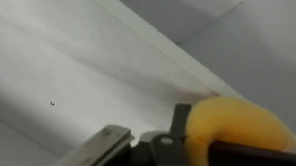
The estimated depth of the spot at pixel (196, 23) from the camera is 47.9 centimeters.
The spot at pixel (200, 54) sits 43.4 centimeters from the camera.
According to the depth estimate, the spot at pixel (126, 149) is 12.0 centimeters from the camera.
